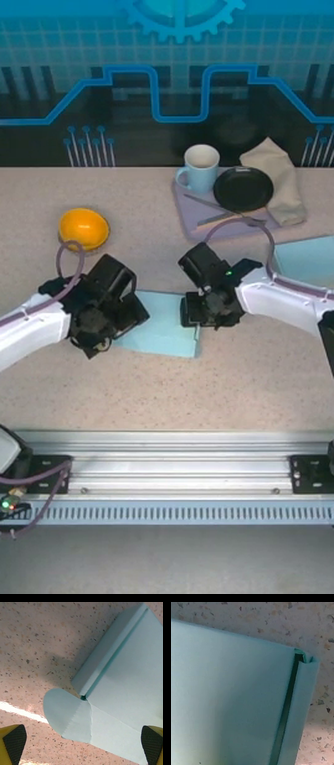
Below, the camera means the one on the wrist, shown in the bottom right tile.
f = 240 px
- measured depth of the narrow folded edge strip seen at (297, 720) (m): 0.093
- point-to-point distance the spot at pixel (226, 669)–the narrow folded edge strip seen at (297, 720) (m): 0.035
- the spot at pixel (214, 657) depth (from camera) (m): 0.095
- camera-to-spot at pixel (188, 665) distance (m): 0.097
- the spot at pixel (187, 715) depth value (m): 0.099
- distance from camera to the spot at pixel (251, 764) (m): 0.095
